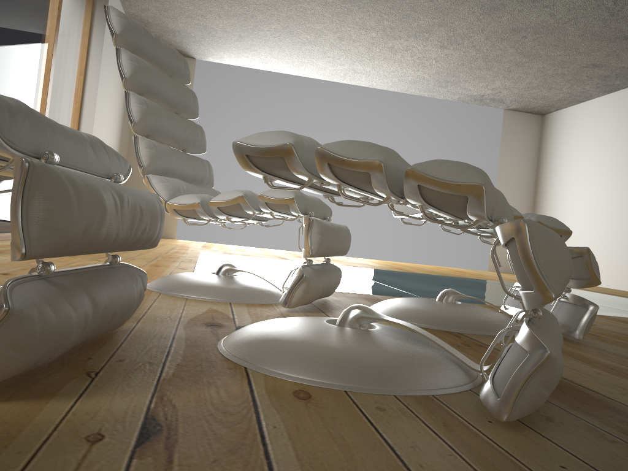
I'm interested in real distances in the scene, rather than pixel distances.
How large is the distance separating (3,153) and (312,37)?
5704 millimetres

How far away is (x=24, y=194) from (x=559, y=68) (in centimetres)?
664

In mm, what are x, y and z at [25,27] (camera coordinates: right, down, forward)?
(-1880, -1246, 3542)

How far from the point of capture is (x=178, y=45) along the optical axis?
6840 mm

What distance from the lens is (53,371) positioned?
2.66 feet

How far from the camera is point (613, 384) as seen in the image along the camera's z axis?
115 centimetres

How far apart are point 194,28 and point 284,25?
3.65 feet

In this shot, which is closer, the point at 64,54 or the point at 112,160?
the point at 112,160

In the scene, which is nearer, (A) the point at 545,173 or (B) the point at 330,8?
(B) the point at 330,8

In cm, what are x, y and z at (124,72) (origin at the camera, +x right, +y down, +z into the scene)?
(-65, -50, 186)

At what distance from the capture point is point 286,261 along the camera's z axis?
4668 millimetres

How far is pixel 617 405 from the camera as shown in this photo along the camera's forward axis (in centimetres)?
97

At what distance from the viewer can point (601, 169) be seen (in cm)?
691

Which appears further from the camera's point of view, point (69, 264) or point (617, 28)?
point (617, 28)

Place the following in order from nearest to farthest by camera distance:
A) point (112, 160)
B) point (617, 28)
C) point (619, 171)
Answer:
point (112, 160), point (617, 28), point (619, 171)

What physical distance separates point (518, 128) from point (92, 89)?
19.8ft

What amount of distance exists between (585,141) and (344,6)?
406cm

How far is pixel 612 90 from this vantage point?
6.78 metres

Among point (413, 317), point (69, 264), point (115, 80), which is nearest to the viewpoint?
point (413, 317)

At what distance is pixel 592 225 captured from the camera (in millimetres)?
6955

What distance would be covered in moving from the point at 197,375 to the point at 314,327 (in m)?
0.29

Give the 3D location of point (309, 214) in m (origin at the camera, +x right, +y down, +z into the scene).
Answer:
(-0.02, -0.02, 1.79)

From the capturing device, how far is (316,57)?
22.2ft
